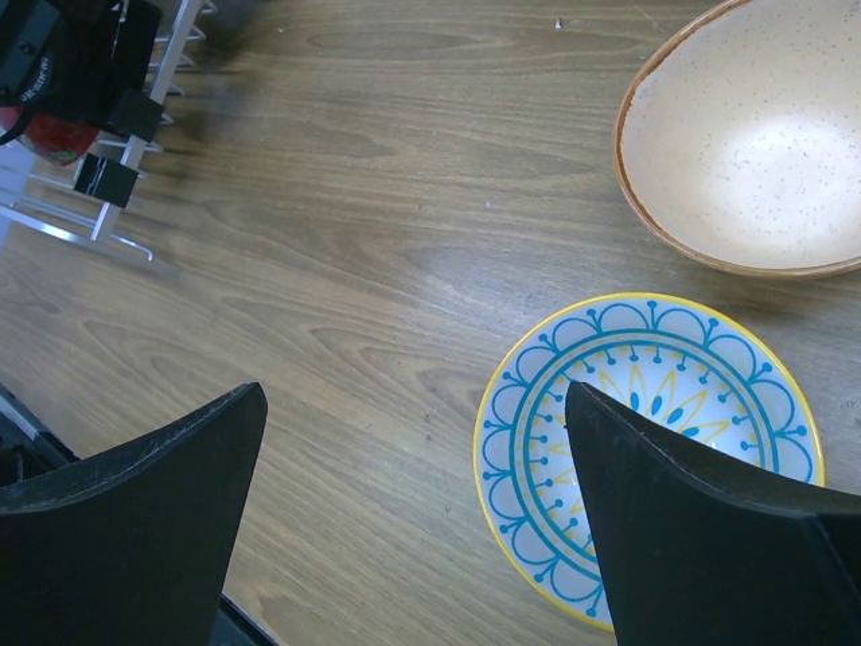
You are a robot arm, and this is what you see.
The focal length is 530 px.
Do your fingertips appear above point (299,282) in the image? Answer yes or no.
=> No
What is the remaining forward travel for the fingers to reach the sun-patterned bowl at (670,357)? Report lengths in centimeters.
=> 5.1 cm
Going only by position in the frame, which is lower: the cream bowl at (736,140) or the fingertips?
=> The fingertips
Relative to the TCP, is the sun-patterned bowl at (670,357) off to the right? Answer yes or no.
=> Yes
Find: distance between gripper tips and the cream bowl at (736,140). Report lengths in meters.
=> 0.195 m
